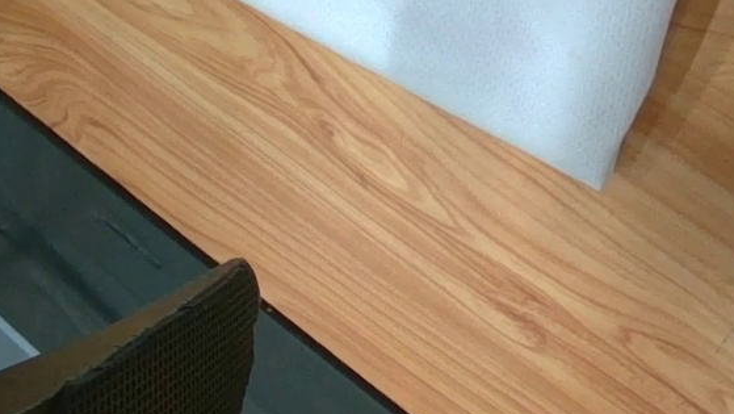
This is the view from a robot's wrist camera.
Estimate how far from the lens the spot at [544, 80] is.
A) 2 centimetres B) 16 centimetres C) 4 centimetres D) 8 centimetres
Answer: B
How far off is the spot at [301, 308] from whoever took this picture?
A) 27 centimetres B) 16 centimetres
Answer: A
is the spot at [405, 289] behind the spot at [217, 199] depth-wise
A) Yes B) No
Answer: B
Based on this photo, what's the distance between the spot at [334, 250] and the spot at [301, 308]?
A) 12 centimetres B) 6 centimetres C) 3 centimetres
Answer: C
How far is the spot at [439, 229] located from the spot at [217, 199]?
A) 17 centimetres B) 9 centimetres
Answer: B
